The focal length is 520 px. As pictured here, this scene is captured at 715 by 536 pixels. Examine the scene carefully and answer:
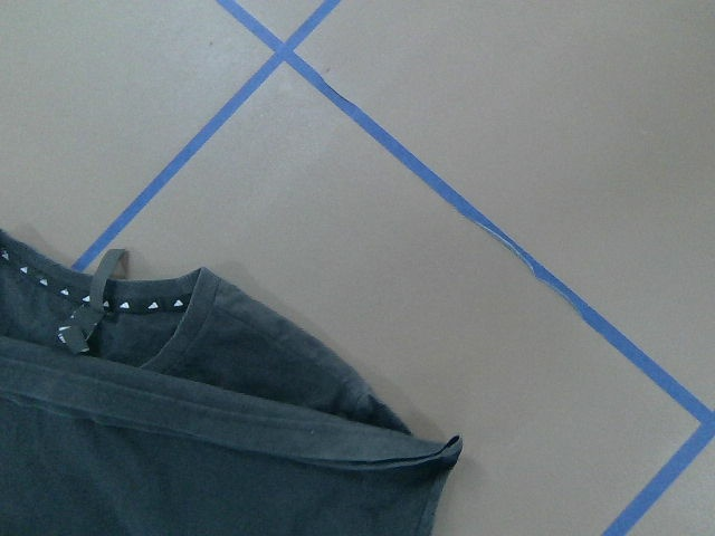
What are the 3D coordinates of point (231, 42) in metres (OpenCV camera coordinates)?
(-0.102, -0.179, 0.413)

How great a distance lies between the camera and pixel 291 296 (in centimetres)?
37.2

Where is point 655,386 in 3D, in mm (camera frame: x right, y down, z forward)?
(191, 78, 333)

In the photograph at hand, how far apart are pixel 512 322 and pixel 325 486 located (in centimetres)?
16.5

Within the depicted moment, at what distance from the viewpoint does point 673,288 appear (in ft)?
1.12

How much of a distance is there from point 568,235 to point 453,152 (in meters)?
0.10

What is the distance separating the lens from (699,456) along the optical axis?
32.3 centimetres

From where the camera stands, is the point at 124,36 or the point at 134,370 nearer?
the point at 134,370

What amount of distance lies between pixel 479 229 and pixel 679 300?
0.451 feet

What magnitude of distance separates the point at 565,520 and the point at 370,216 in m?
0.24

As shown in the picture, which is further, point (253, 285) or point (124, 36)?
point (124, 36)

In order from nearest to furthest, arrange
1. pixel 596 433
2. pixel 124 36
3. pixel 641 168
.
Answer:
1. pixel 596 433
2. pixel 641 168
3. pixel 124 36

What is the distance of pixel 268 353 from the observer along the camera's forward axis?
1.179 ft

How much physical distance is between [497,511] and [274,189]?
0.27m

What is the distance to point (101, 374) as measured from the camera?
1.197 feet

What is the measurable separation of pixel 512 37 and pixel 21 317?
1.391ft

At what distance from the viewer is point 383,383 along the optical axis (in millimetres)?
354

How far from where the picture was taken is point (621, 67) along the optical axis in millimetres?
370

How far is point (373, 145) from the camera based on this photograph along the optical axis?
383 millimetres

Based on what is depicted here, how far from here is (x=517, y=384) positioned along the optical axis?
1.128 feet

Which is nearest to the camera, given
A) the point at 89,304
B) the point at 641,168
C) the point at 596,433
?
the point at 596,433

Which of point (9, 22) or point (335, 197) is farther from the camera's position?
point (9, 22)

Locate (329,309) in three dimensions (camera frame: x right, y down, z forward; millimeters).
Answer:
(-21, 31, 367)
